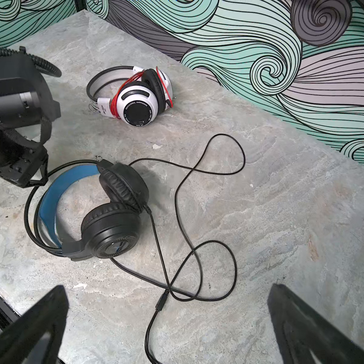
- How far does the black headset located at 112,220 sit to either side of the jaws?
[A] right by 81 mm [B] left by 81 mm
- B
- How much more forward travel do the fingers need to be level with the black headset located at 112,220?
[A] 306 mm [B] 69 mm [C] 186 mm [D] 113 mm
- C
